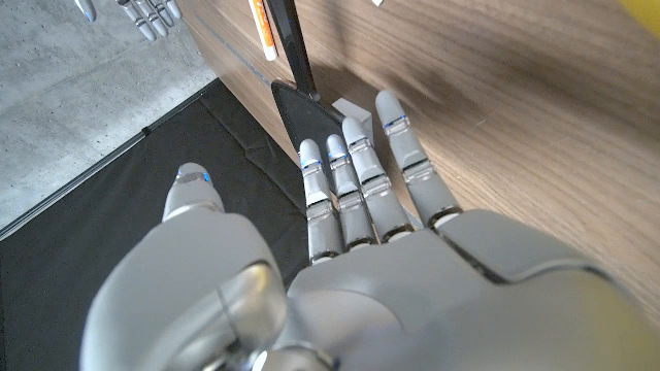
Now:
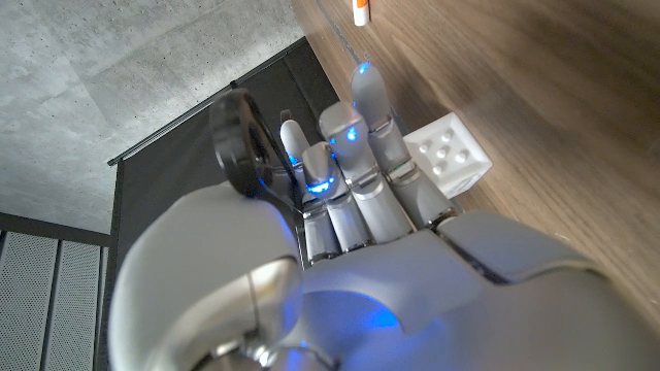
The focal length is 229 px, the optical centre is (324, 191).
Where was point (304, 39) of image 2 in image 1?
[218, 80]
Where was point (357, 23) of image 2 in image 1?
[268, 58]
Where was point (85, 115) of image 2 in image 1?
out of view
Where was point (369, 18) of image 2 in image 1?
[277, 54]
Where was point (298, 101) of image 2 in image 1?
[223, 135]
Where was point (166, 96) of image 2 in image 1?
[58, 155]
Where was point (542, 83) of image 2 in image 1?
[382, 77]
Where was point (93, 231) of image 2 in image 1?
out of view
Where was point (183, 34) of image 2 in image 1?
[76, 85]
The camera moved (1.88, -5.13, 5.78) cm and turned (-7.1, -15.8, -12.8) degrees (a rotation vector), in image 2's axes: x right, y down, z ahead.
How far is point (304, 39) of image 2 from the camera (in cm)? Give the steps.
Same point in image 1: (218, 80)
Lens distortion: small, but non-square pixels can throw off triangulation
Depth by eye ≈ 90.1 cm
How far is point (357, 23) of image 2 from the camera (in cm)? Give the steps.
Same point in image 1: (268, 58)
Lens distortion: small, but non-square pixels can throw off triangulation
Depth by eye ≈ 28.3 cm
